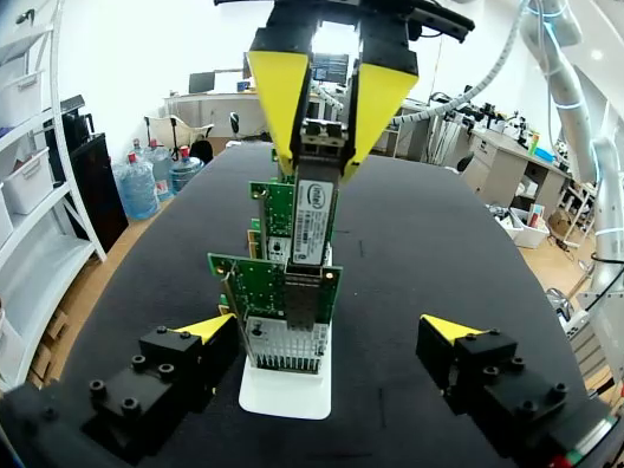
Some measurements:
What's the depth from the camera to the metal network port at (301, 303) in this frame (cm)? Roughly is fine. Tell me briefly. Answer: About 11 centimeters from the camera.
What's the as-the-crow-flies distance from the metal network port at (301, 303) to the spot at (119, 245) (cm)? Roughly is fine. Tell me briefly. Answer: They're about 177 centimeters apart.
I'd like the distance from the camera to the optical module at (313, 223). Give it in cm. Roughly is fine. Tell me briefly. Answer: Estimated at 10 centimeters.
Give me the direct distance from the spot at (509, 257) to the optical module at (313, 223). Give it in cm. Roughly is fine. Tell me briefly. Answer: It's about 46 centimeters.
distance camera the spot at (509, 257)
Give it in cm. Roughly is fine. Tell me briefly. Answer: About 36 centimeters.
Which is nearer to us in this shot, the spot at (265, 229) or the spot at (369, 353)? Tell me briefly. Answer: The spot at (265, 229) is nearer the lens.
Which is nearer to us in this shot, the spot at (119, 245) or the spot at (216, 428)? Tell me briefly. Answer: The nearer one is the spot at (216, 428).
